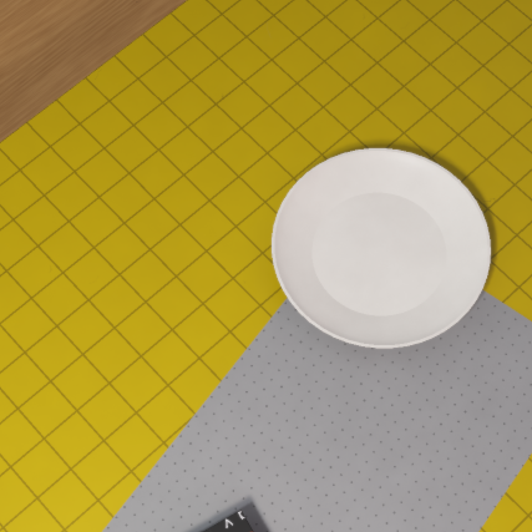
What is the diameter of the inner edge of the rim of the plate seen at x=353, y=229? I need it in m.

0.17

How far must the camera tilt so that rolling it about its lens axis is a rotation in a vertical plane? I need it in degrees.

66

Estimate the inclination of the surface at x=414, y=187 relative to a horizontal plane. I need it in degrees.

24

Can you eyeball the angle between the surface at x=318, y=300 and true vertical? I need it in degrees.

66

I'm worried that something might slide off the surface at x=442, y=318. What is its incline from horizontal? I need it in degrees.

30

